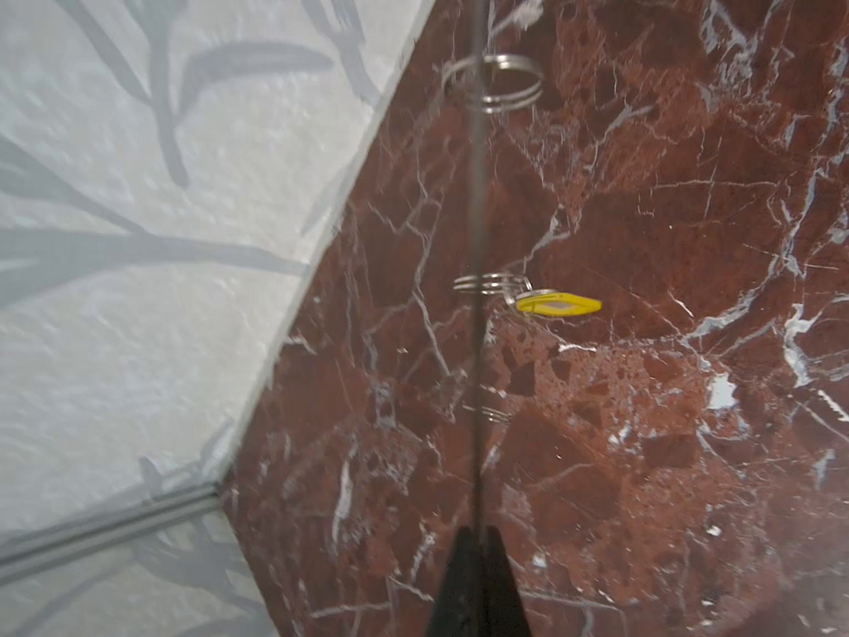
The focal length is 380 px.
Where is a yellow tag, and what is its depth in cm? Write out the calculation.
Position in the image: (557, 303)
Edge pixels: (516, 304), (601, 304)
Size in pixels = 601 - 516 = 85 px
Real size: about 6.4 cm
Distance = focal length * real size / size in pixels = 380 * 6.4 / 85 = 28.6 cm
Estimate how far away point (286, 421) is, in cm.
46.5
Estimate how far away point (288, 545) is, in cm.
46.4
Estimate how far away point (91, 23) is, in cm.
25.0
